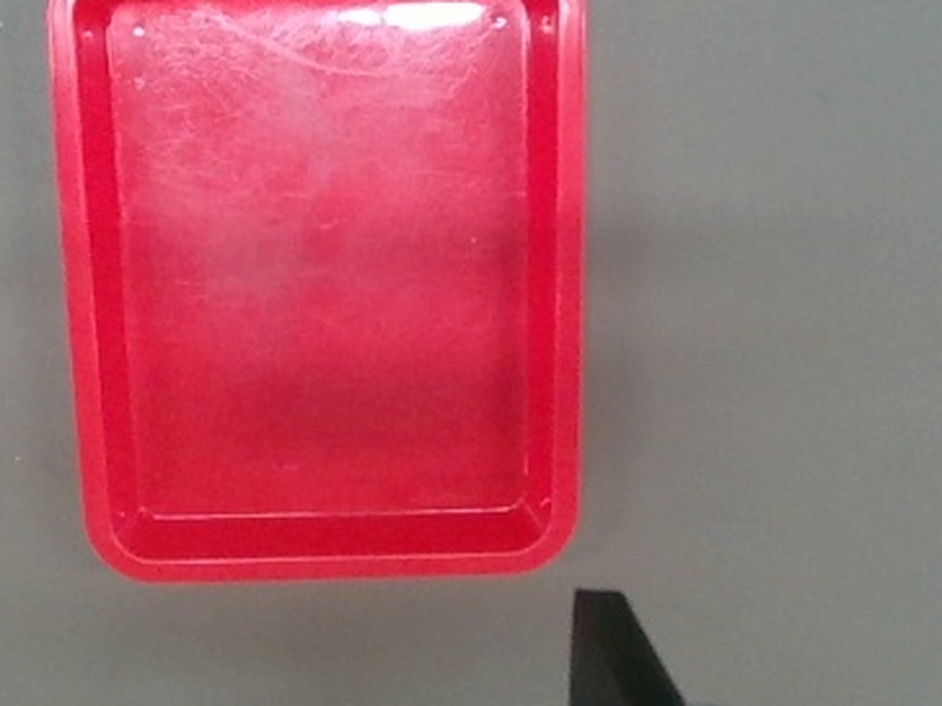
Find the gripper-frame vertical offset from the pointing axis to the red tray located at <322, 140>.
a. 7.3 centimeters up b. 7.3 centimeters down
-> a
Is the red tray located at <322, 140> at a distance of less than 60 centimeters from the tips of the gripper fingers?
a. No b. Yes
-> b
